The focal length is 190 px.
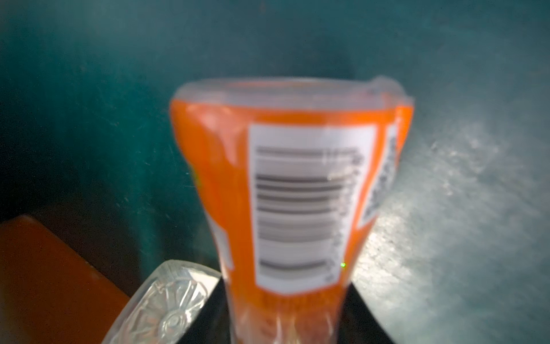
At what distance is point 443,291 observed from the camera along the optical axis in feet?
0.29

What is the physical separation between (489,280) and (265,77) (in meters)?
0.12

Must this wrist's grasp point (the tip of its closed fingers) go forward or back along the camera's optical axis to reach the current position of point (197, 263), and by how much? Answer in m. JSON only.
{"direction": "forward", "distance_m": 0.055}

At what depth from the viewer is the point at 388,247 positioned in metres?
0.09

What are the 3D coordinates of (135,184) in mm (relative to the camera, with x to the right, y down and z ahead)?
(-102, 17, 140)

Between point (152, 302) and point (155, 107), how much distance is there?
0.330 feet

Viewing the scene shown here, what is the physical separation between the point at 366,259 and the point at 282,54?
0.10 metres

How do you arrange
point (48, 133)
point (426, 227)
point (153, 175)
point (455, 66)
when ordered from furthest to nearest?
point (48, 133) > point (153, 175) > point (426, 227) > point (455, 66)

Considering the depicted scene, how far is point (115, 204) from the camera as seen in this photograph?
159mm

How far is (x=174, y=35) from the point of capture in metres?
0.09

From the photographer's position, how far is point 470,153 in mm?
69

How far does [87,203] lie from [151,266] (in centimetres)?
7.8

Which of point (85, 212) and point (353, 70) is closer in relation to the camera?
point (353, 70)

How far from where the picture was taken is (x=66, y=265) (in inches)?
8.48

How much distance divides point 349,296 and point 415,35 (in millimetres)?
89

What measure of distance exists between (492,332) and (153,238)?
0.21 m

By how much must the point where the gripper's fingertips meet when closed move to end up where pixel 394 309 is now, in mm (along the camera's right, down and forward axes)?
(64, 24, 9)

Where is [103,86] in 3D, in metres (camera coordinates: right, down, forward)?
(-0.103, -0.041, 0.116)

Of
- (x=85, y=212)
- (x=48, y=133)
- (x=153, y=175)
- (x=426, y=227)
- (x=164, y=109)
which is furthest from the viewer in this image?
(x=85, y=212)

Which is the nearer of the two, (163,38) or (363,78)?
(363,78)

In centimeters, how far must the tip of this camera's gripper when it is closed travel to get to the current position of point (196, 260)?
8.3

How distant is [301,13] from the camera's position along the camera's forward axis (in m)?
0.07

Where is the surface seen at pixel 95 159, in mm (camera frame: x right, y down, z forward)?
(-136, 0, 145)

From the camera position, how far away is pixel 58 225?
0.21m

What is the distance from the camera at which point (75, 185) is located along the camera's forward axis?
0.17 meters

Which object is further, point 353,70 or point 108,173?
point 108,173

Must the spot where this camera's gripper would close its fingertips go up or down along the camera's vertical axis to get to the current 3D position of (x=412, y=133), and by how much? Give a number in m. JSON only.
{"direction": "up", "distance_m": 0.060}
